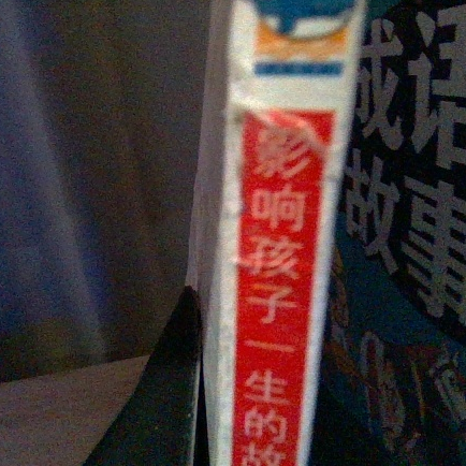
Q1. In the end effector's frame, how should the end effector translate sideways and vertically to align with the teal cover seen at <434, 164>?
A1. Move the gripper 6.0 centimetres right and 2.4 centimetres up.

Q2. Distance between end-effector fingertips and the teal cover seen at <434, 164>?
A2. 7.1 centimetres, roughly.

